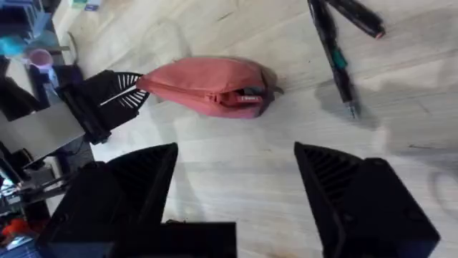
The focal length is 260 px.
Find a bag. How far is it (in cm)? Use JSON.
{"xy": [218, 86], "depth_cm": 32.7}
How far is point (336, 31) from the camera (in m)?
0.287
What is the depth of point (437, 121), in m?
0.245
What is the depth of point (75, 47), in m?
0.836
